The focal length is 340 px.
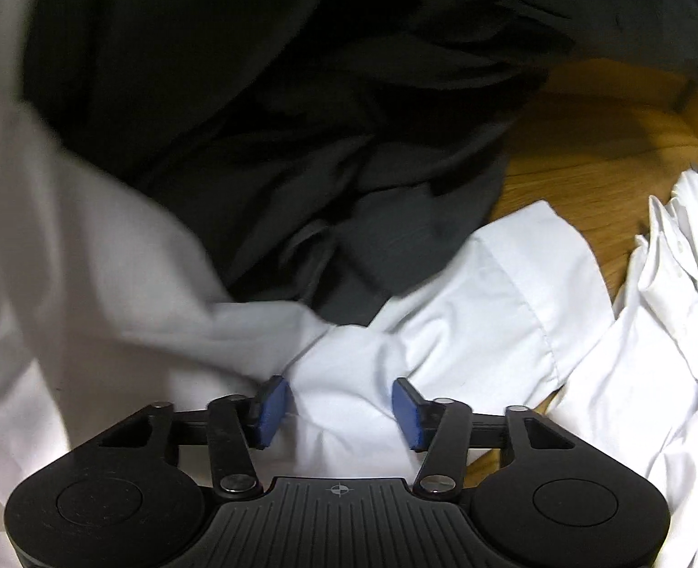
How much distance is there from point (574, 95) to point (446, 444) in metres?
0.410

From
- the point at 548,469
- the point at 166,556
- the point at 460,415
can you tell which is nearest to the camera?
the point at 166,556

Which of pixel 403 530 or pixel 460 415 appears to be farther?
pixel 460 415

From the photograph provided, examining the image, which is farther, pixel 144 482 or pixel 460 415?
pixel 460 415

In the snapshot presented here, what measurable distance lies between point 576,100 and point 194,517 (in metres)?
0.451

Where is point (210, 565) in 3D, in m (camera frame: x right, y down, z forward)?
(-0.021, 0.042, 0.034)

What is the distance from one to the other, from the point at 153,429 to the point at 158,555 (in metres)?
0.045

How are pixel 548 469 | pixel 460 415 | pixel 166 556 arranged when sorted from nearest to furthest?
pixel 166 556, pixel 548 469, pixel 460 415

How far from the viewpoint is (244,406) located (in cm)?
9.9

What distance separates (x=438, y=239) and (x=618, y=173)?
242 mm

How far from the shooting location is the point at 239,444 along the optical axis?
7.2 cm

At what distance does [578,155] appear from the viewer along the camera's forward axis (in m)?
0.239

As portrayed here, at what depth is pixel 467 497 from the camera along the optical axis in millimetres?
55

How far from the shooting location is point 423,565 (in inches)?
1.45

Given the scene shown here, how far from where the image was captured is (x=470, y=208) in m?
0.186

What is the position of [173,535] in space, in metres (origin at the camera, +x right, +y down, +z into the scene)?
(-0.029, 0.041, 0.039)

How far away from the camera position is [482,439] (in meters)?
0.086

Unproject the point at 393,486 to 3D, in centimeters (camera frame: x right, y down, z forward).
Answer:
(0.9, 3.9, 5.7)

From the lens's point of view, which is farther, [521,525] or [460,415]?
[460,415]

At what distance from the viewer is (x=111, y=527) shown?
0.035 m

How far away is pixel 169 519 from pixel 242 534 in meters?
0.014

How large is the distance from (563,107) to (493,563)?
1.286ft

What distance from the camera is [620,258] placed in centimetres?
19.9
